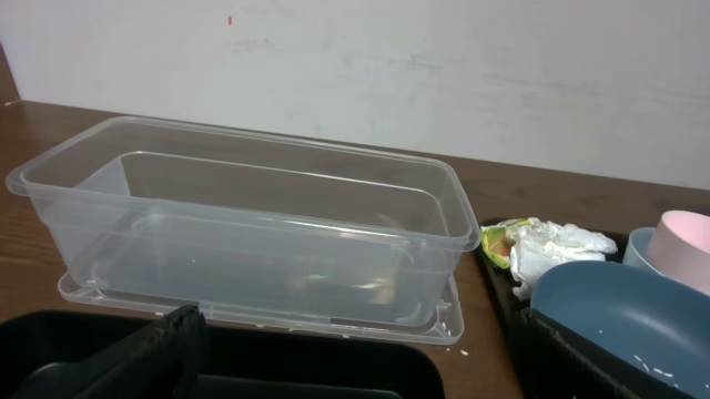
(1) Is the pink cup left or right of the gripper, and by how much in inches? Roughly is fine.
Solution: Centering the tool tip on the pink cup calls for a sideways translation of 11 inches to the right.
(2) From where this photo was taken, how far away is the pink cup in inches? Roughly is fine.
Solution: The estimated depth of the pink cup from the camera is 12 inches.
